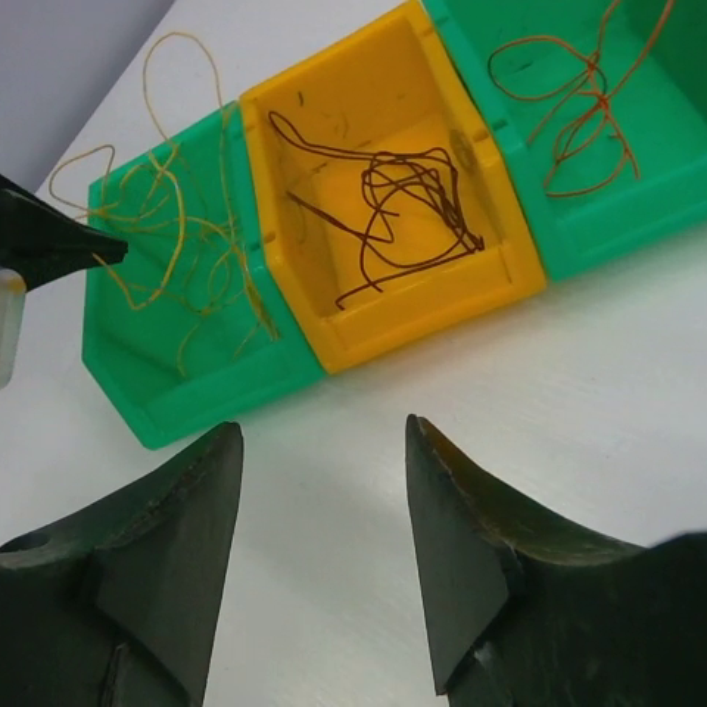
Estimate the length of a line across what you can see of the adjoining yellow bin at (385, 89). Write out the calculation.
Real size: about 12.0 cm
Edges: (262, 231), (492, 139)
Apparent size = sqrt((492 - 262)^2 + (231 - 139)^2) = 248 px
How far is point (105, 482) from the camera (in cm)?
38.2
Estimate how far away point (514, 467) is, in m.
0.276
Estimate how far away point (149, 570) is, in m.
0.078
